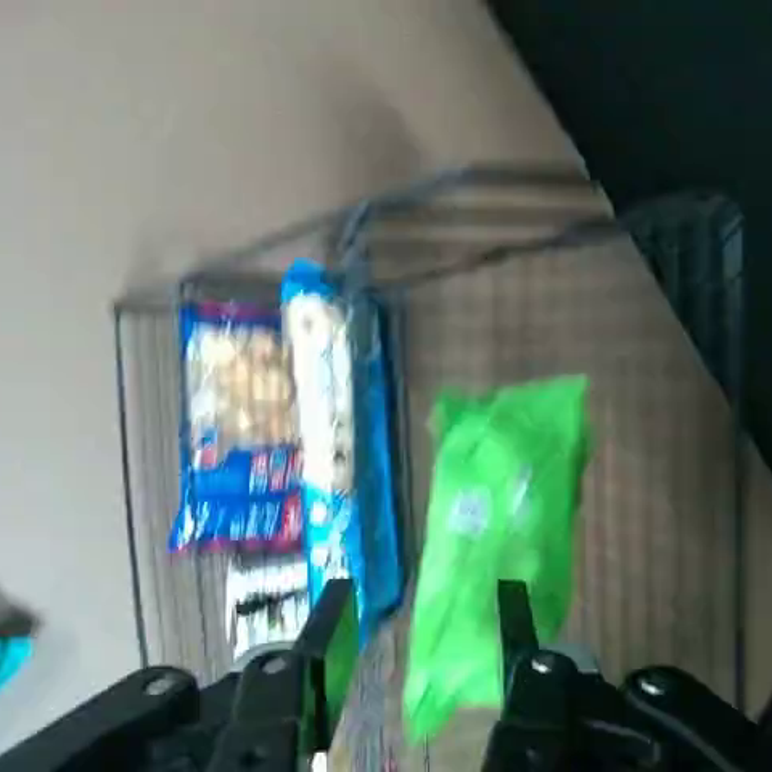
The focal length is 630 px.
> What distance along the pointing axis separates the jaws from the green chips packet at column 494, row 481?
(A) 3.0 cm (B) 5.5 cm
(B)
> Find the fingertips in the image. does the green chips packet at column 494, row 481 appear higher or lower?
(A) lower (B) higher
(B)
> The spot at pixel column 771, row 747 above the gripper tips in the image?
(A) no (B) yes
(A)
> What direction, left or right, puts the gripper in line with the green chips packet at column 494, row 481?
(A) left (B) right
(B)
